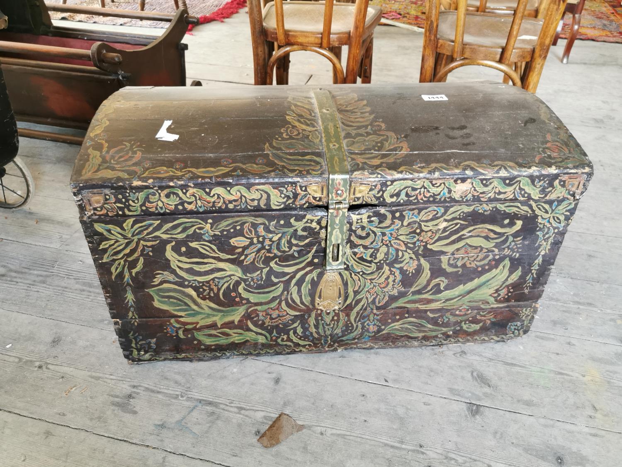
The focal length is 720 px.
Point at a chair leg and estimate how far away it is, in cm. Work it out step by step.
Position in the image: (572, 37)
Edge pixels: (563, 63), (579, 12)
Apparent span = √((579 - 563)² + (63 - 12)²) = 53 px
Real span ≈ 25.5 cm
Distance = focal length · real span / apparent span = 720 · 25.5 / 53 = 346.4 cm
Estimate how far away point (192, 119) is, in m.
1.650
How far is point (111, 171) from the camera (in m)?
1.485
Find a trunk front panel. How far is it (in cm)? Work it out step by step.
Position in the image: (289, 278)
Edge pixels: (106, 289), (550, 263)
Apparent span = √((550 - 106)² + (289 - 263)²) = 445 px
Real span ≈ 100.7 cm
Distance = focal length · real span / apparent span = 720 · 100.7 / 445 = 162.9 cm
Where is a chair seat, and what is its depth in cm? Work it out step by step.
Position in the image: (488, 30)
Edge pixels: (438, 26), (539, 33)
Apparent span = √((539 - 438)² + (33 - 26)²) = 101 px
Real span ≈ 32.9 cm
Distance = focal length · real span / apparent span = 720 · 32.9 / 101 = 234.5 cm
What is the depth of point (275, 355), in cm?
178.2
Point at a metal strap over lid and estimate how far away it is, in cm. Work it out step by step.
Position in the image: (334, 179)
Edge pixels: (328, 91), (340, 270)
Apparent span = √((340 - 328)² + (270 - 91)²) = 179 px
Real span ≈ 38.5 cm
Distance = focal length · real span / apparent span = 720 · 38.5 / 179 = 154.9 cm
